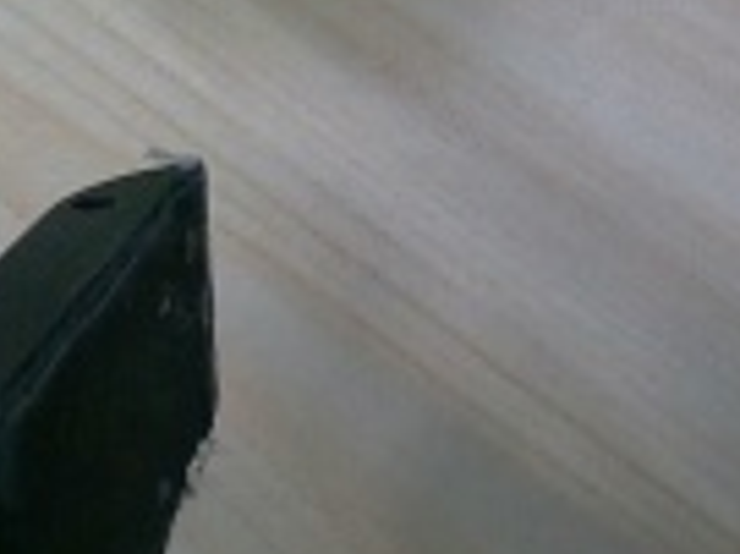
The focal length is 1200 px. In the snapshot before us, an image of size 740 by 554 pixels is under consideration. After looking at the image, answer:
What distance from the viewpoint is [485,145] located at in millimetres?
135

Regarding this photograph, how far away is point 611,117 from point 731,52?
1.7cm

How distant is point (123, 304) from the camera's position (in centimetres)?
7.9

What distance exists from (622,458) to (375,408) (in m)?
0.03

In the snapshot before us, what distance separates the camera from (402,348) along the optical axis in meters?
0.13

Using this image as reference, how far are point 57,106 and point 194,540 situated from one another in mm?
52

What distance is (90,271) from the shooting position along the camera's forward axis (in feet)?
0.26

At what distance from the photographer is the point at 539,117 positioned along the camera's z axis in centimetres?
13.5

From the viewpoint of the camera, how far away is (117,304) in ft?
0.26

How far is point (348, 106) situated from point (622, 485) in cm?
5.2

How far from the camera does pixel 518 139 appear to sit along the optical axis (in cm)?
13.5

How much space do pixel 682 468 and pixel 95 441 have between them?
0.227 feet

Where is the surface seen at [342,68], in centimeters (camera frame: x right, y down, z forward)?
(-0.3, -2.5, 14.0)

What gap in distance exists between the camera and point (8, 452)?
0.07 m

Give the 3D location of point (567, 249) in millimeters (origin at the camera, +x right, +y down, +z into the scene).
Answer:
(22, -3, 131)

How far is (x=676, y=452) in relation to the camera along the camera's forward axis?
0.408ft

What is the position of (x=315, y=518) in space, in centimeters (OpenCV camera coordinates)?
(-0.5, 2.5, 12.8)
